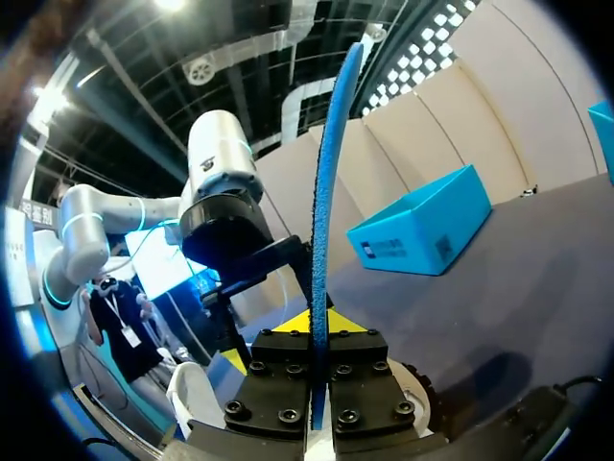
Q1. Judging by depth only, is the spot at pixel x=270, y=245 nearer to the viewer than the spot at pixel x=253, y=131? (Y/N)
A1. Y

Q2. Can you tell how far the spot at pixel x=425, y=183 is from the camera? Reply in plain English.
A2. Roughly 206 cm from the viewpoint.

Q3. Give me the depth of the spot at pixel x=462, y=161. Reply in plain English.
A3. Its depth is about 183 cm.

Q4. Quick one: how much further out is the spot at pixel x=184, y=269 than the spot at pixel x=436, y=254? Reply in plain English.
A4. I'd say 112 cm.

Q5. How much distance separates the camera from the spot at pixel x=375, y=193? Reply in plain English.
A5. Approximately 195 cm.

